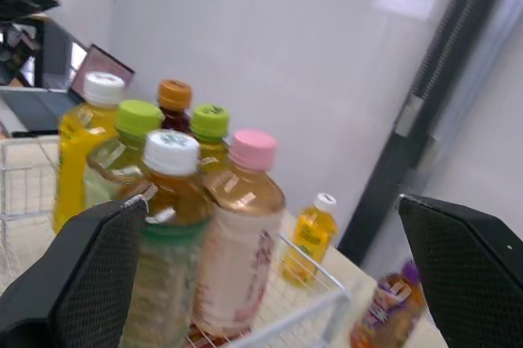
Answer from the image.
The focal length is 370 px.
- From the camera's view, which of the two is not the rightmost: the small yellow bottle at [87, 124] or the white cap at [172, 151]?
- The small yellow bottle
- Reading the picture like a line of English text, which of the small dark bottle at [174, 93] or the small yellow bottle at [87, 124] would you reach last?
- The small dark bottle
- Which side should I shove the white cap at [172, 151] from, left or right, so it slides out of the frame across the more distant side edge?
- Left
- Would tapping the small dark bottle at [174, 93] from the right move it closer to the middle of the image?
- No
